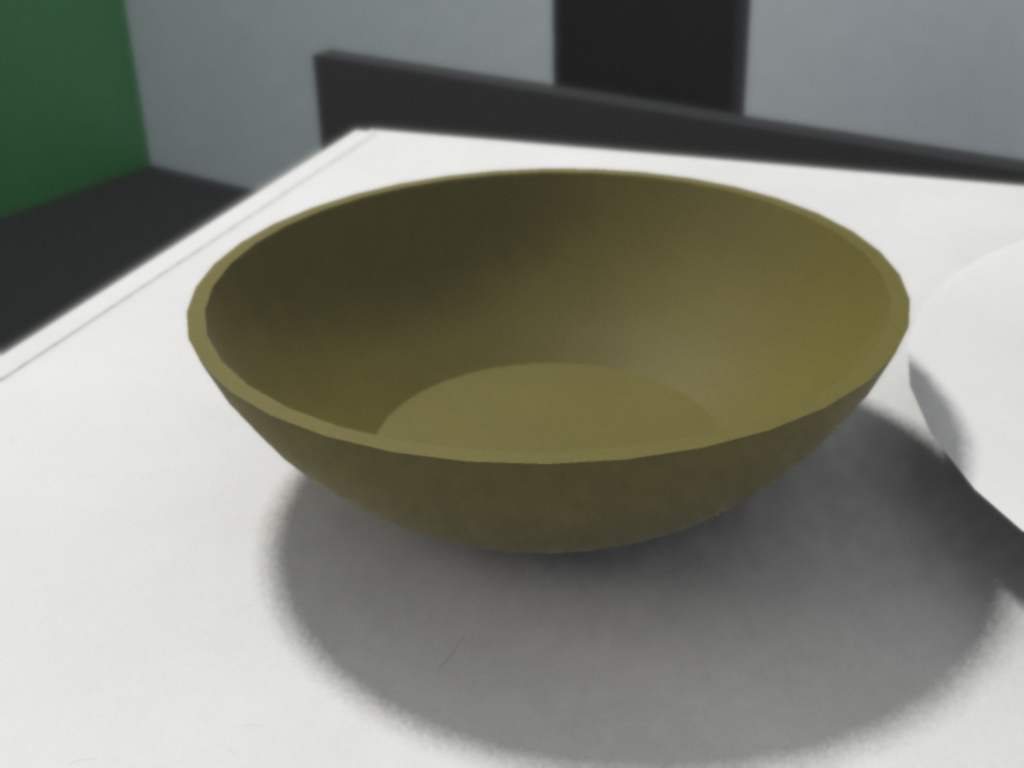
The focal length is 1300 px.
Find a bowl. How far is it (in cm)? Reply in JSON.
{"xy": [548, 349], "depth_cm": 26.6}
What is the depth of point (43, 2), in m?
3.684
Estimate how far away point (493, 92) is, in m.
0.880
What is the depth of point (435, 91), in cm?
90.9
